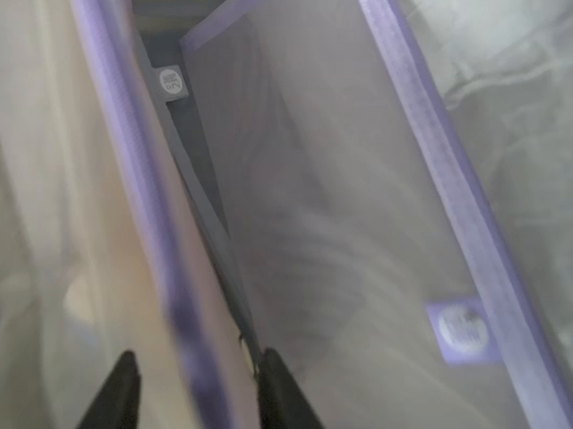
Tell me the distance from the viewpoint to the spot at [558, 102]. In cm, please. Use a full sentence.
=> The picture puts the spot at [558, 102] at a depth of 14.4 centimeters.
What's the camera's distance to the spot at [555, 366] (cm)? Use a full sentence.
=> From the look of it, the spot at [555, 366] is 14.4 centimeters from the camera.
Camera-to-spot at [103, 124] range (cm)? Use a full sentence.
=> The spot at [103, 124] appears at a camera distance of 9.4 centimeters.
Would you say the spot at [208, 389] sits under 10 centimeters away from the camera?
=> Yes.
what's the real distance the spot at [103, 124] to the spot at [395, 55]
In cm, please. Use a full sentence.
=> The spot at [103, 124] and the spot at [395, 55] sit about 12.4 centimeters from each other.
